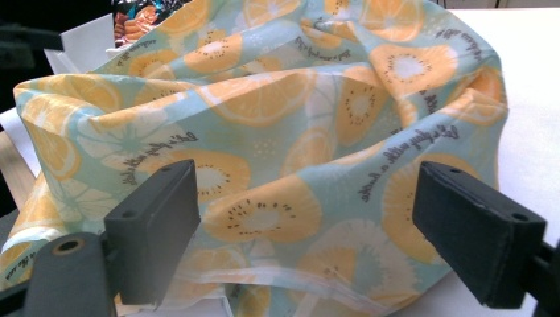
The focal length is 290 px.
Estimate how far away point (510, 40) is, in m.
0.315
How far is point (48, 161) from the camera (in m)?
0.148
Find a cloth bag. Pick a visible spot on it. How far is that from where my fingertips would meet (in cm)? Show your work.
Where the fingertips would meet: at (302, 175), depth ~ 11.2 cm
Cloth bag: at (297, 99), depth ~ 13.8 cm
Ahead = object depth - fingertip depth = 13.8 - 11.2 = 2.6 cm
Right of the fingertips ~ 0.0 cm
Down from the fingertips ~ -3.5 cm
Total distance = sqrt(ahead**2 + right**2 + down**2) = sqrt(2.6**2 + 0.0**2 + (-3.5)**2) = 4.4 cm
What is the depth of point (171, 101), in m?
0.129
